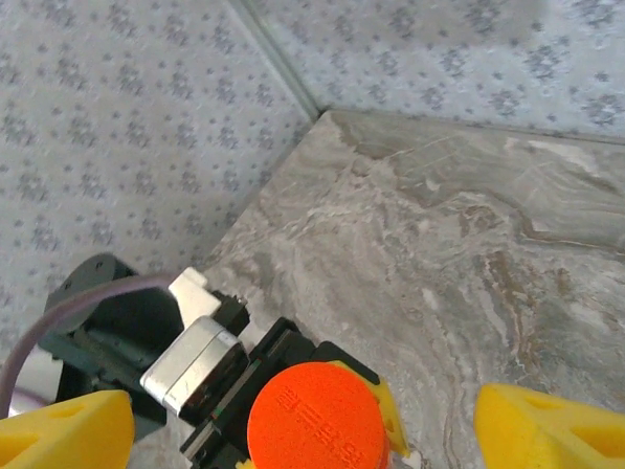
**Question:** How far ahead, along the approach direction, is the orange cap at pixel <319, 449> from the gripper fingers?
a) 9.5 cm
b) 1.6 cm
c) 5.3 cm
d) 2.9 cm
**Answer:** d

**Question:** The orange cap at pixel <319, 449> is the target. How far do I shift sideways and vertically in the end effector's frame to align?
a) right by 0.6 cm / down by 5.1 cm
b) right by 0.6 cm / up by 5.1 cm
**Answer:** a

